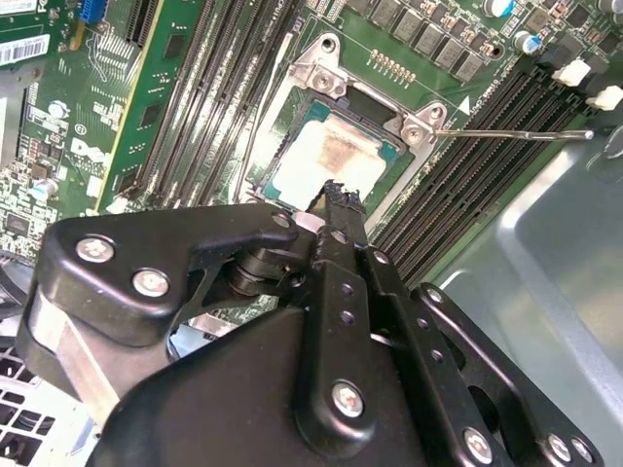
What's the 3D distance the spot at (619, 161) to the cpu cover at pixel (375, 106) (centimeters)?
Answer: Somewhere around 10.3 cm.
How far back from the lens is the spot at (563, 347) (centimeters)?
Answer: I'd estimate 14.4 cm.
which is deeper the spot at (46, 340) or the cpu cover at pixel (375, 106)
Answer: The cpu cover at pixel (375, 106) lies farther out.
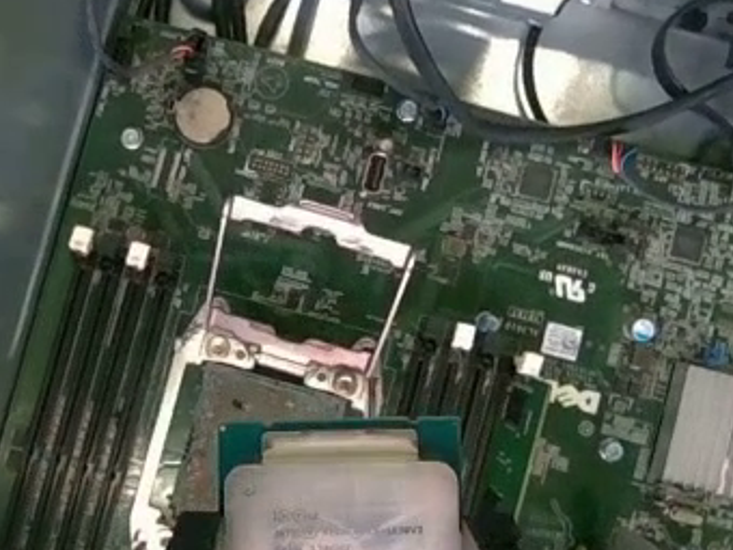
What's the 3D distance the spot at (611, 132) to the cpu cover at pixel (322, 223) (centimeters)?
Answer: Somewhere around 10.7 cm.
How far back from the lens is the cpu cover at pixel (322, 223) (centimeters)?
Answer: I'd estimate 30.6 cm.
